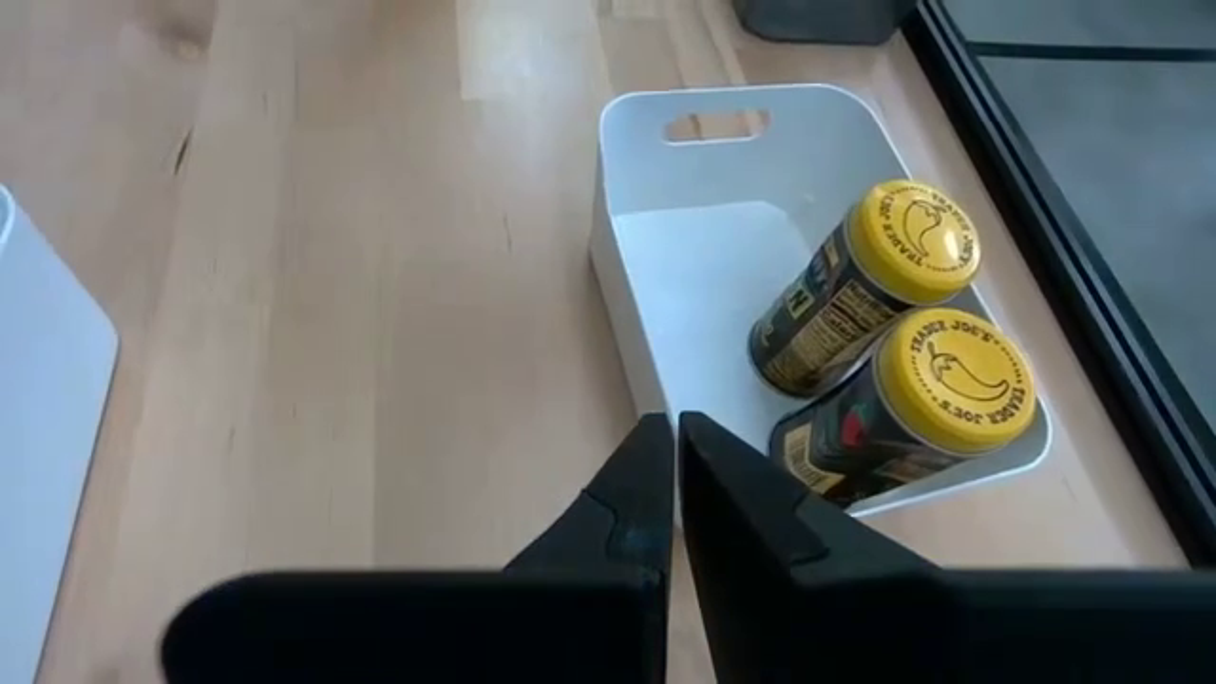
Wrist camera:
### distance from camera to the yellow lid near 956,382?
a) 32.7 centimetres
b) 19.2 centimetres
b) 19.2 centimetres

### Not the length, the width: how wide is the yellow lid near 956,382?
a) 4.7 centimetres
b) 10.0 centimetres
a) 4.7 centimetres

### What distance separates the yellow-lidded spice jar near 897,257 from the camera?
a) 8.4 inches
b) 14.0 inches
a) 8.4 inches

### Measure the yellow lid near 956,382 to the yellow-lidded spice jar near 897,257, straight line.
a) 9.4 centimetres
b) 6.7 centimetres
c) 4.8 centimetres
c) 4.8 centimetres

